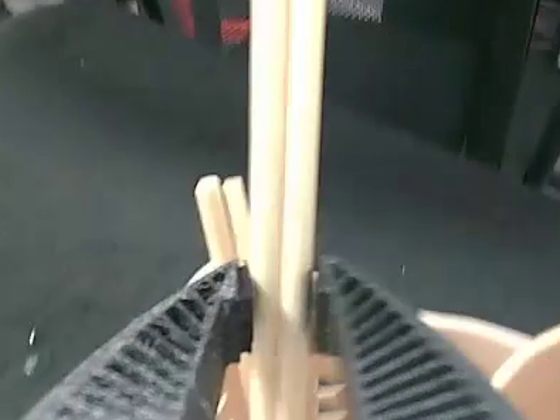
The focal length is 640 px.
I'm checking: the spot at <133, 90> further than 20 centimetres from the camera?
yep

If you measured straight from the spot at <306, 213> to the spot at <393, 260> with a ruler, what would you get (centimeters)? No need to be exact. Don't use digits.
twenty-four centimetres

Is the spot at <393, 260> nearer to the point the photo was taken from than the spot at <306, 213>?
nope

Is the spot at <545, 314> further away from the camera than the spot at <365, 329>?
yep

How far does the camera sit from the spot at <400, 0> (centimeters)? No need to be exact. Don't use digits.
fifty-one centimetres

